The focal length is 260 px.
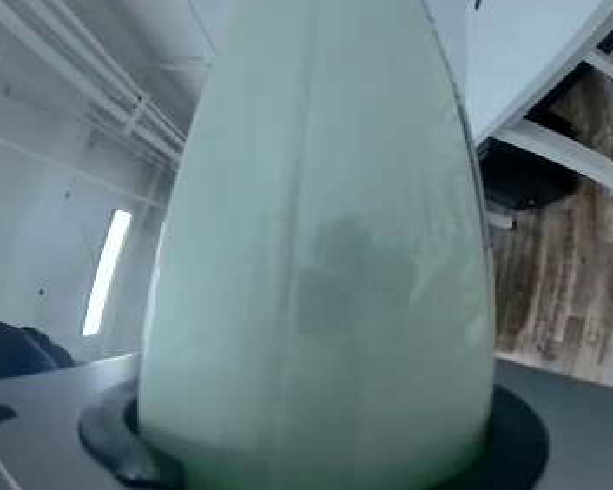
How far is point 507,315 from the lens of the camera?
44.73 inches

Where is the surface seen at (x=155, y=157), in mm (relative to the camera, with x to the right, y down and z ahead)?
(-1794, -1001, 2714)

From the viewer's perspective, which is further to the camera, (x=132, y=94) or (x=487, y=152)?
(x=132, y=94)

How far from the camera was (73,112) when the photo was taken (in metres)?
1.821

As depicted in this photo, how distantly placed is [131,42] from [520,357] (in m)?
3.233

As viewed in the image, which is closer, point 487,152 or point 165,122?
point 487,152

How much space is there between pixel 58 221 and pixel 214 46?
2352 mm

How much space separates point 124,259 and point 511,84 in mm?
4021

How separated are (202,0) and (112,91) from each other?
99.1cm

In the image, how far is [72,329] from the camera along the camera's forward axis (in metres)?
2.548

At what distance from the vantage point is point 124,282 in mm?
3241

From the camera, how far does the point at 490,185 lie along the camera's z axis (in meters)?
1.077

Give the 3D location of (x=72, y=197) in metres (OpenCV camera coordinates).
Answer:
(-2.457, -0.425, 2.154)

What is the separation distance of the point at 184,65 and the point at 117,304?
3246 millimetres

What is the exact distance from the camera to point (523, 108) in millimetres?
382

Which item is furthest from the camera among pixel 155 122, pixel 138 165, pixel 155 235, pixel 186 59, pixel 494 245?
pixel 155 235

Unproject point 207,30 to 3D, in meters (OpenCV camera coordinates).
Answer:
(-0.623, -1.327, 1.250)

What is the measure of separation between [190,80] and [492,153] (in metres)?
2.326

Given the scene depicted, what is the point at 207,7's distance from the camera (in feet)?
3.476

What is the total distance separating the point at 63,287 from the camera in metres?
2.329

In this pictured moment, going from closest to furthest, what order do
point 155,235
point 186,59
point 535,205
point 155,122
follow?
1. point 535,205
2. point 186,59
3. point 155,122
4. point 155,235

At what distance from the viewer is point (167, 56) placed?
5.337 ft

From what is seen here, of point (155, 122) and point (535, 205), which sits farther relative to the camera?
point (155, 122)
